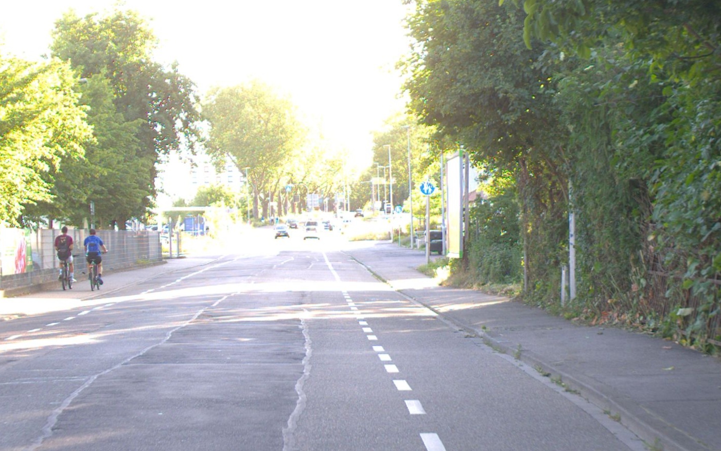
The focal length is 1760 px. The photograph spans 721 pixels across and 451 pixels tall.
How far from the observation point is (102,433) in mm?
12373

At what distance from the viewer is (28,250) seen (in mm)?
47771

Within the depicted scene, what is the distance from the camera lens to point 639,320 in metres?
23.0

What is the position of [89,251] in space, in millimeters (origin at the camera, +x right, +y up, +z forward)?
(-7981, -754, 51826)

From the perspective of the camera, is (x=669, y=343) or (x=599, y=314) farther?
(x=599, y=314)

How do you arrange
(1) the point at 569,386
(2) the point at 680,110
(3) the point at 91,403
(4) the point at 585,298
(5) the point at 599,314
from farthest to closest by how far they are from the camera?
(4) the point at 585,298
(5) the point at 599,314
(2) the point at 680,110
(1) the point at 569,386
(3) the point at 91,403

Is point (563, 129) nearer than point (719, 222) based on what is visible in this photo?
No

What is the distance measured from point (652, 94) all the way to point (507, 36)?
15.6 ft

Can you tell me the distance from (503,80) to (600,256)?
9.79 feet

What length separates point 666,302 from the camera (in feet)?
71.9

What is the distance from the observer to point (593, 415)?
1342 centimetres

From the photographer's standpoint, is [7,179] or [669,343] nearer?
[669,343]

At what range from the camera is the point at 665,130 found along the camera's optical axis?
72.2 ft

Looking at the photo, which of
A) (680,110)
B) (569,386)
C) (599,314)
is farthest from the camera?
(599,314)

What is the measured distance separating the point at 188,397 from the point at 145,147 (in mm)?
61606

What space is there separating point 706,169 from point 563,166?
528 inches

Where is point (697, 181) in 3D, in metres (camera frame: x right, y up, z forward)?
(3.79, 0.49, 19.93)

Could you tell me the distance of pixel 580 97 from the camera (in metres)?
24.2

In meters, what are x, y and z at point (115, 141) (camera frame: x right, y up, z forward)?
(-8.58, 2.92, 61.75)

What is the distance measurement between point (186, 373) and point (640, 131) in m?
8.29

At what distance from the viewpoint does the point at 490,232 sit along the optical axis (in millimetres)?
45929

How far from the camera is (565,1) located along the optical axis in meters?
13.5

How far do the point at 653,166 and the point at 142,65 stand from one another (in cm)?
5930
